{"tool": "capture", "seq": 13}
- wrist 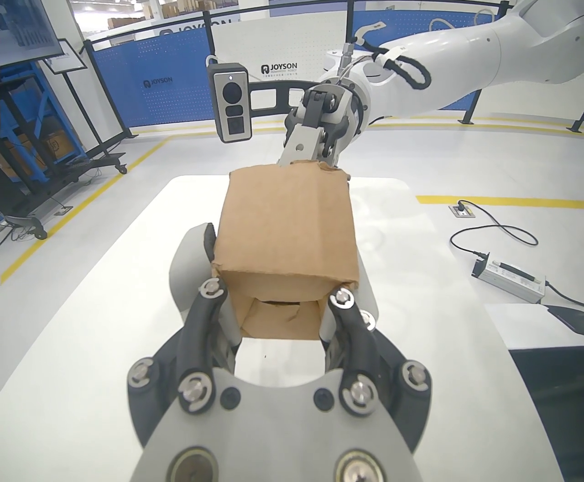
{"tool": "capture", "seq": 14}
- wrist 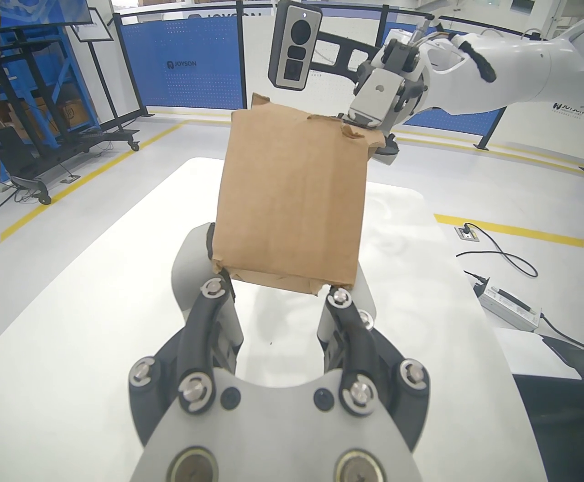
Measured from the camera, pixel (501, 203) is 161 cm away.
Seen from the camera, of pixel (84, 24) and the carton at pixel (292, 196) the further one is pixel (84, 24).
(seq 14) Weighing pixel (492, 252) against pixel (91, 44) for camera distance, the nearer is pixel (492, 252).
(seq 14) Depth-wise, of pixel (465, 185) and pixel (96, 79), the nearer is pixel (465, 185).
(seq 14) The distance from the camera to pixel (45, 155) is 161 cm.
